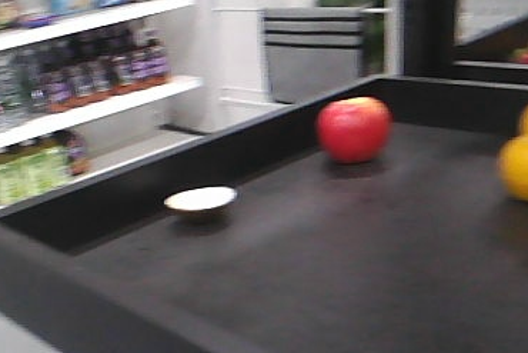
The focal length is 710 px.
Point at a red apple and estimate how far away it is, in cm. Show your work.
Location: (353, 125)
Edges: (319, 136), (389, 124)
Size in pixels = √((389 - 319)² + (136 - 124)²) = 71 px
Physical size ≈ 9.8 cm
Distance from the camera = focal length · physical size / size in pixels = 710 · 9.8 / 71 = 98.0 cm
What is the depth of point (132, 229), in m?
0.883
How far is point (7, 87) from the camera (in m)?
2.576
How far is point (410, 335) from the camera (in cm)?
60.4
